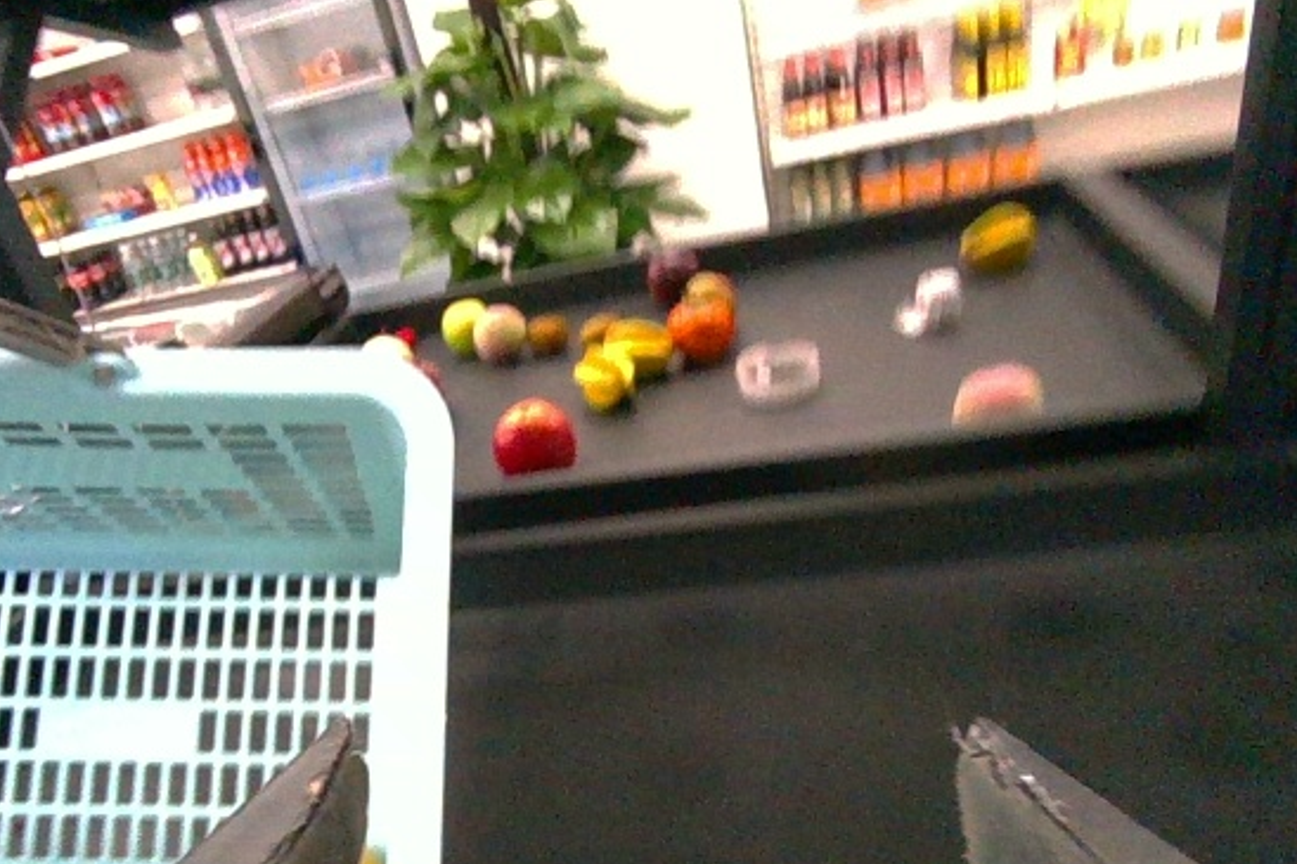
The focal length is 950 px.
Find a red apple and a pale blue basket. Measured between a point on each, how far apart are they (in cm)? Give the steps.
Red apple: at (533, 432), depth ≈ 105.9 cm
Pale blue basket: at (102, 585), depth ≈ 52.3 cm
Difference across the image ≈ 26.4 cm
Depth difference = 105.9 − 52.3 = 53.6 cm
Total distance = √(difference across the image² + depth difference²) = √(26.4² + 53.6²) = 59.7 cm
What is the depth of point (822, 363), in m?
1.165
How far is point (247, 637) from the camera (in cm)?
51.6
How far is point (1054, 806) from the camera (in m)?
0.083
